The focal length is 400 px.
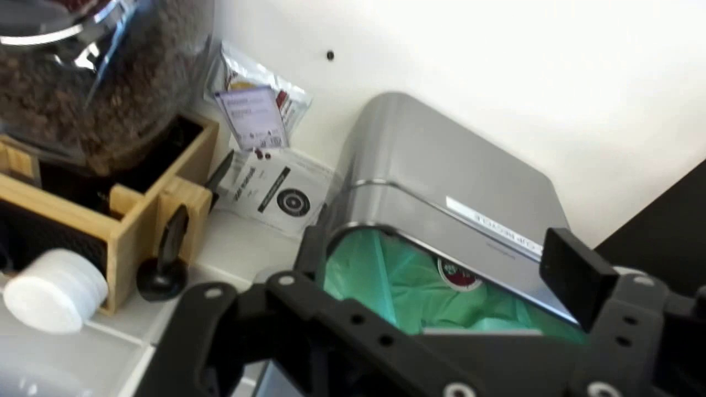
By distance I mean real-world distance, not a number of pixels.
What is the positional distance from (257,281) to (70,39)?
0.32 metres

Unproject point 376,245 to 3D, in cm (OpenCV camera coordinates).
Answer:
(1.9, 4.2, 37.5)

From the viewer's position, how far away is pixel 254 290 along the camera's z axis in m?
0.12

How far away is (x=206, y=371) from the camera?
3.23 inches

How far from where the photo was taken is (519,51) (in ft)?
1.26

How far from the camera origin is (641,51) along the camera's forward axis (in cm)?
36.9

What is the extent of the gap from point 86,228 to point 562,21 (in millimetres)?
449

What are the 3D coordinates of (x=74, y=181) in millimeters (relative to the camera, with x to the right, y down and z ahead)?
(-263, -17, 379)

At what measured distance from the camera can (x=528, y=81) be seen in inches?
15.80

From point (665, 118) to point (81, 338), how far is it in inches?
24.04

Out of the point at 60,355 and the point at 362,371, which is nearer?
the point at 362,371

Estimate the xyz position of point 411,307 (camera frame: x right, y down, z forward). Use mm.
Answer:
(52, 100, 373)

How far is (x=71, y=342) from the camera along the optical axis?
38.6 centimetres

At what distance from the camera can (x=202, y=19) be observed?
37.1cm

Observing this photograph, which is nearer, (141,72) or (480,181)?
(141,72)

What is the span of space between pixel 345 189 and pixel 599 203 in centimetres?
33.5

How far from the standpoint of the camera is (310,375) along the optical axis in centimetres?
10.1

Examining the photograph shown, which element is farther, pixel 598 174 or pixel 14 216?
pixel 598 174

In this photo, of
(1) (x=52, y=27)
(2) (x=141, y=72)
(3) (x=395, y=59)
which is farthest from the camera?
(3) (x=395, y=59)

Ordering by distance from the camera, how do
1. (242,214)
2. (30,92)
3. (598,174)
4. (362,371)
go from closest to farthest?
(362,371), (30,92), (598,174), (242,214)

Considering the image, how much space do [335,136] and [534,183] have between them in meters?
0.22

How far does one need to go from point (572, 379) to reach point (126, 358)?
431 mm

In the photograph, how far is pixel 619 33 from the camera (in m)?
0.36
